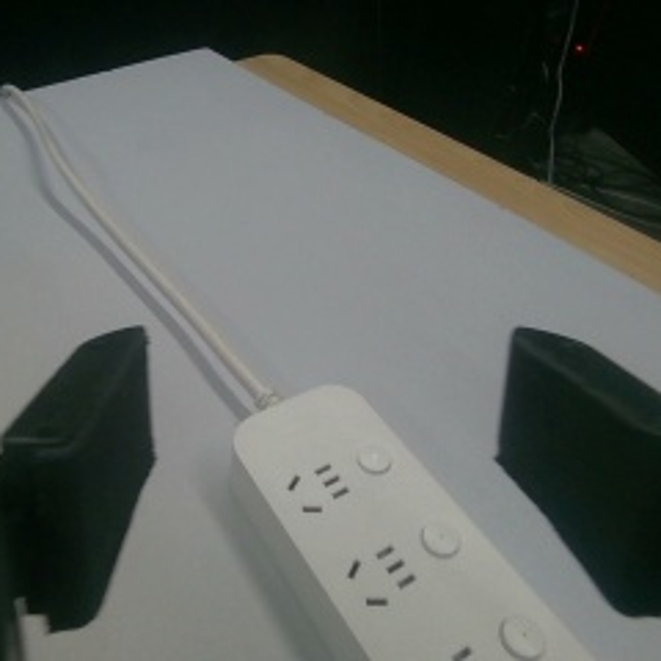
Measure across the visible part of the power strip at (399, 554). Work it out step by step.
Actual span ~ 7.3 cm
Edges: (318, 627), (456, 505)
Apparent span = sqrt((456 - 318)**2 + (627 - 505)**2) = 184 px
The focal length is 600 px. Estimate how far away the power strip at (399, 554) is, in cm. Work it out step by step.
Depth = focal length * actual span / apparent span = 600 * 7.3 / 184 = 23.8 cm
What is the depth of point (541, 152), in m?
1.863
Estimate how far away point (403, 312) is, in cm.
37.5
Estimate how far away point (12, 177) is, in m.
0.453
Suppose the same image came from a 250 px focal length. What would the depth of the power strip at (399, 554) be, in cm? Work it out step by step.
Depth = focal length * actual span / apparent span = 250 * 7.3 / 184 = 9.9 cm
